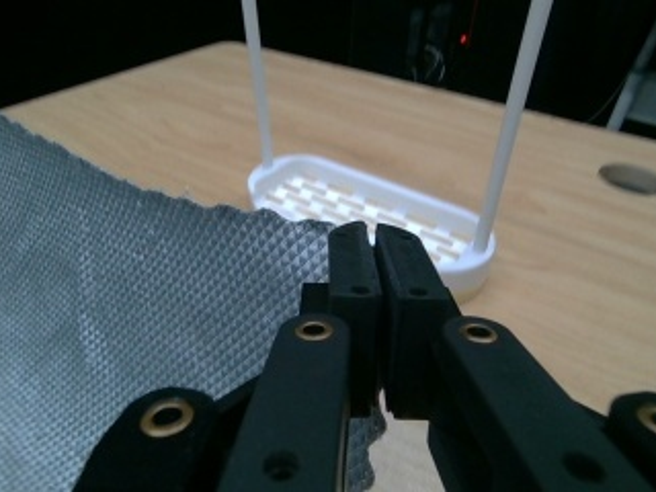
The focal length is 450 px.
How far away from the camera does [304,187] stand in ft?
1.04

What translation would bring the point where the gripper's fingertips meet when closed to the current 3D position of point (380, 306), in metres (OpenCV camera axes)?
(-0.001, 0.004, -0.033)

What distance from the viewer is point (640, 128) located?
5.529 feet

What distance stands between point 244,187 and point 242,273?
0.22 metres

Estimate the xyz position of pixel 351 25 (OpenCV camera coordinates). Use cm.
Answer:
(7.1, -66.8, 134.5)

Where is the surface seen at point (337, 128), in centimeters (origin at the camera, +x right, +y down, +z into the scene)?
(0.9, -11.3, 42.6)

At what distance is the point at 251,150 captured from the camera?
389mm

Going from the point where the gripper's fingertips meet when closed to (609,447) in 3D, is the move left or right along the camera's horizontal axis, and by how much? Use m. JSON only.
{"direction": "right", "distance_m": 0.022}

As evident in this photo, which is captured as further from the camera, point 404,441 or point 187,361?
point 404,441

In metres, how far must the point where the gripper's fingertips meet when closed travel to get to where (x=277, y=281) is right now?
0.03

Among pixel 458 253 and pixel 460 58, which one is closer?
pixel 458 253

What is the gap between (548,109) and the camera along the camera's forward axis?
6.090 feet

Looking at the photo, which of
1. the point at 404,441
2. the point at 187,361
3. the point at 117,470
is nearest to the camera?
the point at 117,470

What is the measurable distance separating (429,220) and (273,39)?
1.36 m

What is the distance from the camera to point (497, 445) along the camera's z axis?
0.175 ft

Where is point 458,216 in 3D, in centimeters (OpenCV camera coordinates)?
(7.9, -1.8, 27.1)

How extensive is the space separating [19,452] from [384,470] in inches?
5.68

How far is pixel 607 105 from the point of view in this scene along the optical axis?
1675 millimetres

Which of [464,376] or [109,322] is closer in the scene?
[464,376]

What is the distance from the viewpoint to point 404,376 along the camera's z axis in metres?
0.08

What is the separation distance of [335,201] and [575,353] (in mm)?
166

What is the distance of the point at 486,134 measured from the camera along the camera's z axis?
1.354 feet

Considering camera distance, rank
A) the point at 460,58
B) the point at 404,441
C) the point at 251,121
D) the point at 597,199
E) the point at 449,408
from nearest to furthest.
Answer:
the point at 449,408 → the point at 404,441 → the point at 597,199 → the point at 251,121 → the point at 460,58

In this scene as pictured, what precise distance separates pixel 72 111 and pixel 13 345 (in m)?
0.34

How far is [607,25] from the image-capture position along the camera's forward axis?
1.57 meters

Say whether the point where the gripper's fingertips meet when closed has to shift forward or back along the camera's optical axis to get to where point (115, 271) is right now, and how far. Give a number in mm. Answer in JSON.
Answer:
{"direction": "forward", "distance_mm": 55}

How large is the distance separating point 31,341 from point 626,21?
77.47 inches
